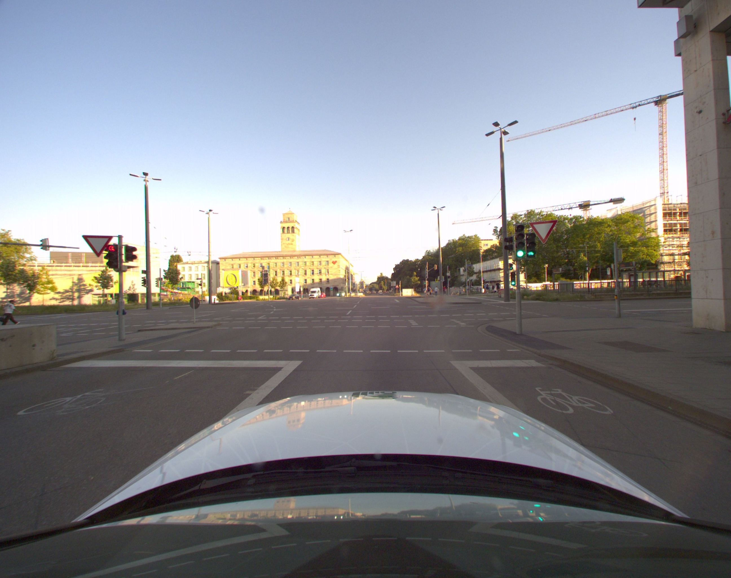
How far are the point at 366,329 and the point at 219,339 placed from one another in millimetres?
5271

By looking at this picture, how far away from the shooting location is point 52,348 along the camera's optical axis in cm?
589

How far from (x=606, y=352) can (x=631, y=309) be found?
546 inches

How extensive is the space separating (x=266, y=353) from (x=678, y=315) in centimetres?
1793

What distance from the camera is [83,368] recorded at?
5.76m

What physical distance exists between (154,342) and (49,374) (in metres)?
3.48

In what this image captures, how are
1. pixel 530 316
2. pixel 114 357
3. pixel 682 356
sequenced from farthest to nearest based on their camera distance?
pixel 530 316
pixel 114 357
pixel 682 356

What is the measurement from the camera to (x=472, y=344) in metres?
7.88

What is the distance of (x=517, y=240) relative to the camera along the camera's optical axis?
8.94m

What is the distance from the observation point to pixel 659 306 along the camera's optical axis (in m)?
17.1

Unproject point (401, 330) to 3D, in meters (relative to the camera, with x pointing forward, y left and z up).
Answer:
(10.82, -1.21, -1.66)

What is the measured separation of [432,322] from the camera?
1281 centimetres

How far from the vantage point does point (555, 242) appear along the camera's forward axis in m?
75.3

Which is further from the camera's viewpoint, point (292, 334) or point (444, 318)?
point (444, 318)

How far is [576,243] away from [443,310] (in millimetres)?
67874

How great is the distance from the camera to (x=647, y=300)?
22.1 metres

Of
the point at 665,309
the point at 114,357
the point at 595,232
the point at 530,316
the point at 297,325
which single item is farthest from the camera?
the point at 595,232

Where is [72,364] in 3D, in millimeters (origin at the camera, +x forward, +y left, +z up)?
(5981, 6531, -1671)

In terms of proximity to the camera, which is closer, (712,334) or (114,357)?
(114,357)

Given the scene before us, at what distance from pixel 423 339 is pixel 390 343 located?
1225mm

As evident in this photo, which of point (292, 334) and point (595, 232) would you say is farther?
point (595, 232)

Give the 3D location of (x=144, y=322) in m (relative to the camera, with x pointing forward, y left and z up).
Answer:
(17.72, 14.66, -2.22)

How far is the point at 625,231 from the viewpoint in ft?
207
